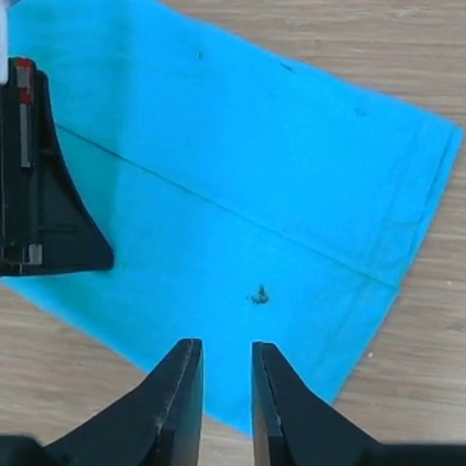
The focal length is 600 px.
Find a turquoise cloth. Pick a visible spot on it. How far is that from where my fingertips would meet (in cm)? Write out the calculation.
Where the fingertips would meet: at (223, 359), depth ≈ 14.9 cm
Turquoise cloth: at (260, 190), depth ≈ 35.9 cm
Forward = object depth - fingertip depth = 35.9 - 14.9 = 21.0 cm
Right of the fingertips ≈ 1.8 cm
Down from the fingertips ≈ -7.7 cm
Distance = sqrt(forward^2 + right^2 + down^2) = sqrt(21.0^2 + 1.8^2 + (-7.7)^2) = 22.4 cm
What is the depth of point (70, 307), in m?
0.367
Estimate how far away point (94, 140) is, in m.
0.382
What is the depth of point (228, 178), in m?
0.363
